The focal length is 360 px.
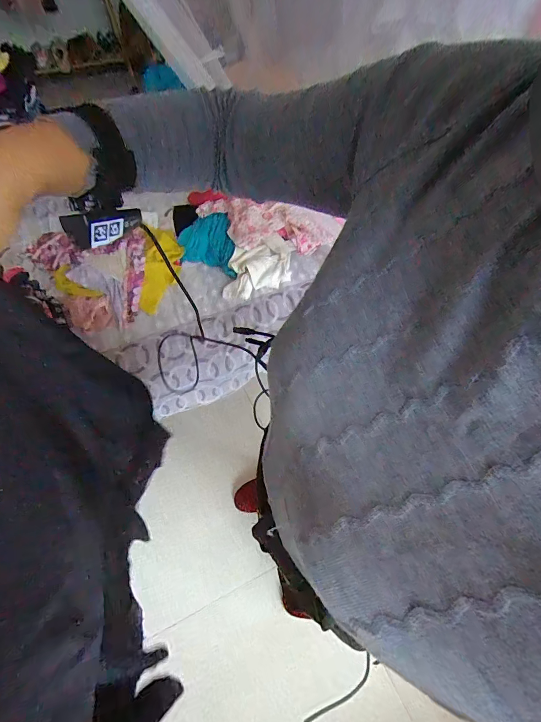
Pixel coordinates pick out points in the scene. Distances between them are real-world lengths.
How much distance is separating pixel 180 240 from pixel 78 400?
61.9 centimetres

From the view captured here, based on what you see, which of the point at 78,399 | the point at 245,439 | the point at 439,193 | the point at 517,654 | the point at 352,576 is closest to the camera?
the point at 517,654

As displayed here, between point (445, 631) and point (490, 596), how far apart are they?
0.080 feet

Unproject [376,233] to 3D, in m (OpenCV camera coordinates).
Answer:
(0.067, -0.081, 0.225)

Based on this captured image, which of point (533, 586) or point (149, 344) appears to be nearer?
point (533, 586)

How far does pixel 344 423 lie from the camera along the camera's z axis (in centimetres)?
20.6

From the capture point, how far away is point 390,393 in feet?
0.635

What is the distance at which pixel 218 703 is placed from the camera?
3.152ft

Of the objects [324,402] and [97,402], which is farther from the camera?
[97,402]

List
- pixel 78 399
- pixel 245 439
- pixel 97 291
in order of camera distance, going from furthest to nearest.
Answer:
pixel 245 439 > pixel 97 291 > pixel 78 399

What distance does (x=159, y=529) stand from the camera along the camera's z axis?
3.970ft

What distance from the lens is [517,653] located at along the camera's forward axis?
132mm

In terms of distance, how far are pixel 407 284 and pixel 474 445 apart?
93 millimetres

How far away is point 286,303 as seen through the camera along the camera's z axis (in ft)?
3.638

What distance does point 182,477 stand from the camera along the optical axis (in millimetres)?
1290

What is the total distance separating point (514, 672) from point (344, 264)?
0.694 ft

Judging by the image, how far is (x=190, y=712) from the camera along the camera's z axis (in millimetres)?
931

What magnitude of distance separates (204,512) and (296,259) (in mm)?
941

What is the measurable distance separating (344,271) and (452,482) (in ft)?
0.454

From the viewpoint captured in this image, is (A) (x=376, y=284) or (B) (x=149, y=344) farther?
(B) (x=149, y=344)

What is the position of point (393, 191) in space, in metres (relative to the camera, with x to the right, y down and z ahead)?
(0.077, -0.106, 0.223)

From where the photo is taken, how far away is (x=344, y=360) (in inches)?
8.48

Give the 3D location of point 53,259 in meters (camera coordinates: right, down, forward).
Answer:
(-0.751, -0.350, 1.231)
